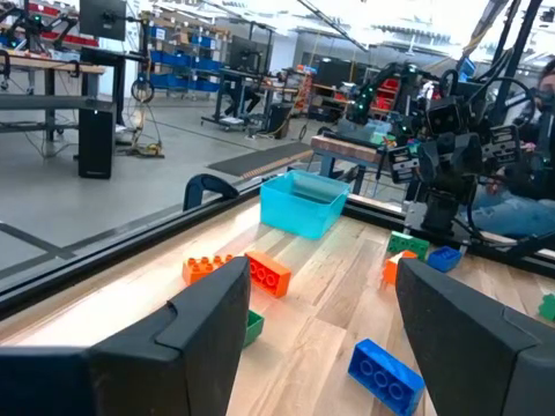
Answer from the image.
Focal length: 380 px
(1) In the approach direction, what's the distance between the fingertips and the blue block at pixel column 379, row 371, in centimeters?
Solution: 16.1 centimeters
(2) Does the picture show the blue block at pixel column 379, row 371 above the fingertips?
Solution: no
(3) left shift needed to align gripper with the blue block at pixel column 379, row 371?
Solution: no
